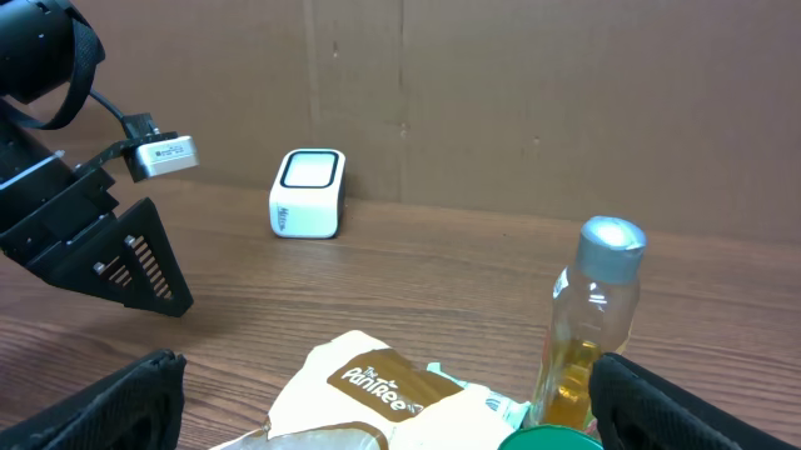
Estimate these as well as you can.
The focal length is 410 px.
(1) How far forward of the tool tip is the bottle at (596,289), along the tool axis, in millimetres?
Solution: Approx. 105 mm
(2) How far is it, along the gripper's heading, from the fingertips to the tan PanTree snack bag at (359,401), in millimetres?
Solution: Approx. 103 mm
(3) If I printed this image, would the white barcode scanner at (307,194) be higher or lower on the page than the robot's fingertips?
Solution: Higher
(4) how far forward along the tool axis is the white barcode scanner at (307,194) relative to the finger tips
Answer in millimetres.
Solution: Approx. 419 mm
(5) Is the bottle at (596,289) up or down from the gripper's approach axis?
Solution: Down
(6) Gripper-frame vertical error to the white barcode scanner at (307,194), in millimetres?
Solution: 112 mm down
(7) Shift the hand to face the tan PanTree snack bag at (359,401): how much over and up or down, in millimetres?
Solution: 22 mm left and 126 mm down
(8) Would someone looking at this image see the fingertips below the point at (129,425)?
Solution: No
